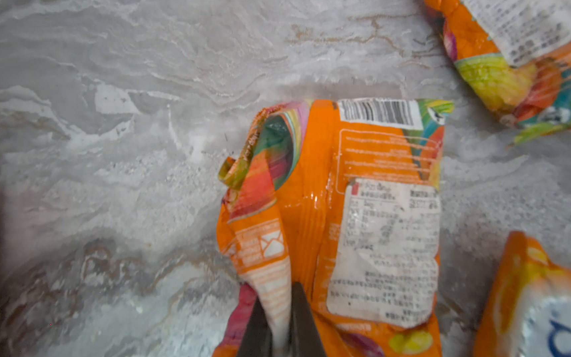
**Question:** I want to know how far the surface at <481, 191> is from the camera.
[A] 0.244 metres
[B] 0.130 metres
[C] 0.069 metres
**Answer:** B

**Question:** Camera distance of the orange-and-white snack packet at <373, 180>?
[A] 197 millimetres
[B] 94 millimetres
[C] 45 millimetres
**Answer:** B

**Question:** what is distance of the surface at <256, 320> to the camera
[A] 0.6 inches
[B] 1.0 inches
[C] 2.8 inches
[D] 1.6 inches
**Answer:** C

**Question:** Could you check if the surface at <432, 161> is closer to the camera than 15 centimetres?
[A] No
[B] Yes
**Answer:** B

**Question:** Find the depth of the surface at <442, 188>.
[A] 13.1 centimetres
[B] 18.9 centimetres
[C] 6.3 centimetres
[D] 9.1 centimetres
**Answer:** A

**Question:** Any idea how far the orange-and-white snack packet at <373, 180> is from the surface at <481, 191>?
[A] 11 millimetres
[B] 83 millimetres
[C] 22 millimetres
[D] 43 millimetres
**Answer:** B

